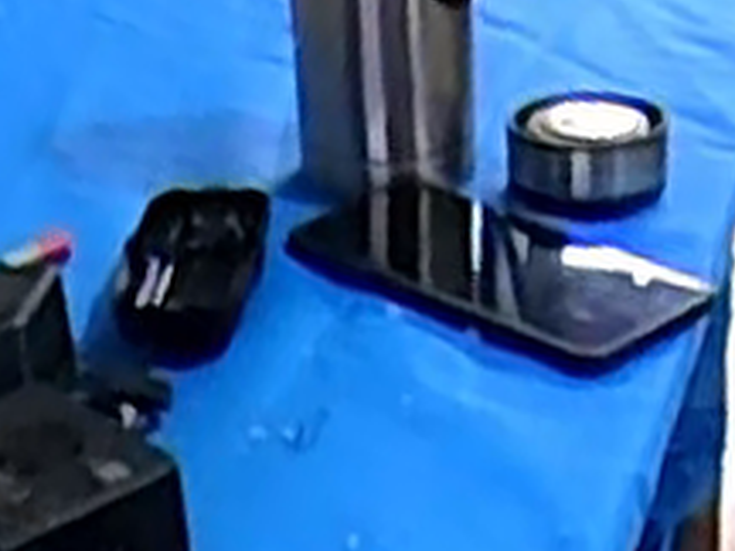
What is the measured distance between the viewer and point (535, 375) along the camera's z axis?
2.504 feet

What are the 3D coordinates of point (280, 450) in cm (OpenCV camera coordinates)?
(-2.9, 5.9, 72.9)

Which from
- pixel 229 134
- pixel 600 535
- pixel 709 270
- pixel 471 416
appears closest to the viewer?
pixel 600 535

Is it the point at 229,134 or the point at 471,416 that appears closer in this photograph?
the point at 471,416

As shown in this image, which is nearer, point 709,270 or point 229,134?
point 709,270

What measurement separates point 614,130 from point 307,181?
0.136 meters

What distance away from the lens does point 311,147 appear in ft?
3.099

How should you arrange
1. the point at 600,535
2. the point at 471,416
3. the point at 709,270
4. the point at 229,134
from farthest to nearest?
the point at 229,134 > the point at 709,270 > the point at 471,416 > the point at 600,535

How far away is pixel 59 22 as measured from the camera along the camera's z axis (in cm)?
113.8

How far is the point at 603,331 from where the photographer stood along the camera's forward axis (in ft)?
2.561

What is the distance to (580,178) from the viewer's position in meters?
0.869

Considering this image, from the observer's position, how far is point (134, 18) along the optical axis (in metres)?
1.149

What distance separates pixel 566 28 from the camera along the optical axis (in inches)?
42.44

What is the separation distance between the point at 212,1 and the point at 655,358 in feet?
1.549

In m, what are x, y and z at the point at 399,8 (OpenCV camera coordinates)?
(0.013, -0.110, 0.885)

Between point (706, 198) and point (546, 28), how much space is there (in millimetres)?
204

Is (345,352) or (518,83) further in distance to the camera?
(518,83)

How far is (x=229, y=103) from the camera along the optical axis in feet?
3.317

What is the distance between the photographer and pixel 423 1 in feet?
2.875

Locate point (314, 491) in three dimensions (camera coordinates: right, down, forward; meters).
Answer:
(-0.017, 0.071, 0.709)

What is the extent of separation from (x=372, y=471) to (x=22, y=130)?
358 mm

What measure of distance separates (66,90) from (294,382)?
354 millimetres

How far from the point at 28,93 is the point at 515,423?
41.1cm
